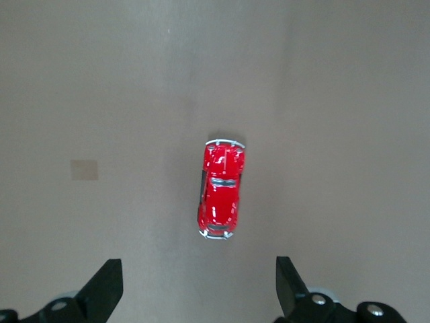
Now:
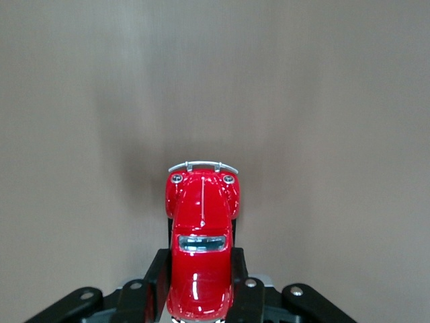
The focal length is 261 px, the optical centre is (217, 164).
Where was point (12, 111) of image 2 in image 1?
[126, 131]
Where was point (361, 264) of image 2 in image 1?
[308, 242]
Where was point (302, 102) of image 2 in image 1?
[284, 145]
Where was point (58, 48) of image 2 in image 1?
[155, 101]
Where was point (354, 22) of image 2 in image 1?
[319, 104]
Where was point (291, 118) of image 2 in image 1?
[277, 153]
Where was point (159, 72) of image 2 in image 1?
[207, 119]
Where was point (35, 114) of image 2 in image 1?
[137, 134]
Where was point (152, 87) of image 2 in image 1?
[202, 127]
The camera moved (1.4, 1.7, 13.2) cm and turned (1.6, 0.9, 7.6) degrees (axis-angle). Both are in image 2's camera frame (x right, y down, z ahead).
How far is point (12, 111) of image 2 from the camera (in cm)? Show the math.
In image 1: (126, 131)
Lens distortion: small
Without the rotation = (126, 131) rotated by (-1.6, -0.9, -7.6) degrees = (119, 151)
Parallax in x = 119 - 12 = 107 px
Pixels from centre = 119 - 217 = -98 px
Depth = (focal length * move right - pixels from centre * move ahead) / parallax = (261 * 1.4 - (-98) * 13.2) / 107 = (365.4 - (-1293.6)) / 107 = 1659 / 107 = 15.5 cm
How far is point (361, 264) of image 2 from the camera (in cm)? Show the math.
In image 1: (308, 242)
Lens distortion: small
Without the rotation = (308, 242) rotated by (-1.6, -0.9, -7.6) degrees = (314, 237)
Parallax in x = 314 - 361 = -47 px
Pixels from centre = 314 - 217 = 97 px
Depth = (focal length * move right - pixels from centre * move ahead) / parallax = (261 * 1.4 - 97 * 13.2) / (-47) = (365.4 - 1280.4) / (-47) = -915 / (-47) = 19.5 cm
